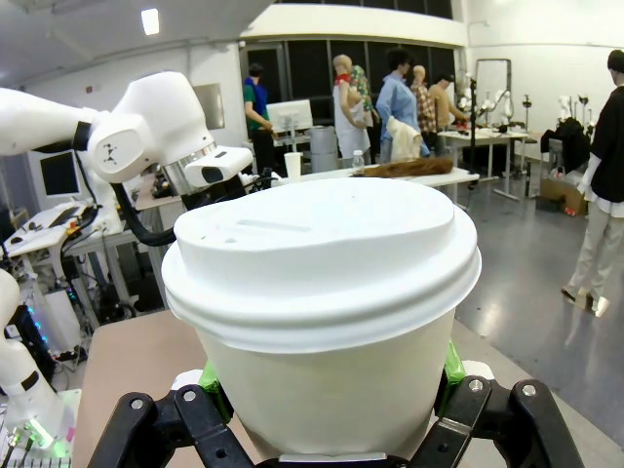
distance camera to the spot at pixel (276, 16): 538 centimeters.
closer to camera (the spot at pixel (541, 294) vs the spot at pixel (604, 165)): The spot at pixel (604, 165).
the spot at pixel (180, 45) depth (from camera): 517 centimeters.
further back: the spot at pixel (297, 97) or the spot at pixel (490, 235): The spot at pixel (297, 97).
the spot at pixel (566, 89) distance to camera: 450 centimeters.
